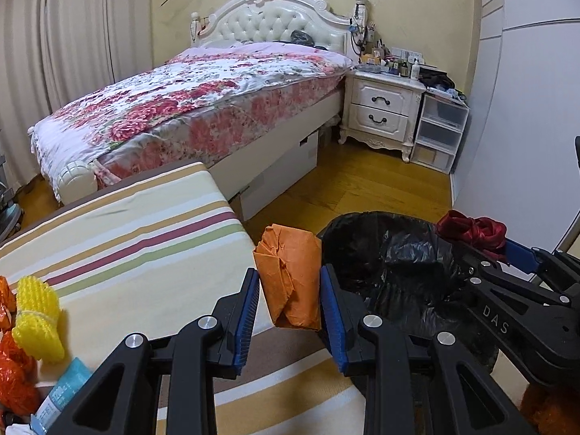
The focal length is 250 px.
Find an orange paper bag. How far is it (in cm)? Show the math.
Location: (286, 253)
Edges: (287, 227), (287, 327)
Apparent size = 327 - 227 = 100 px
Real size ~ 5.0 cm
Distance from the camera = focal length * real size / apparent size = 250 * 5.0 / 100 = 12.5 cm
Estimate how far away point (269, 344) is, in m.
0.144
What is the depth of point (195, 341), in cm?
6.6
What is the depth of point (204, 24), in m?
2.009
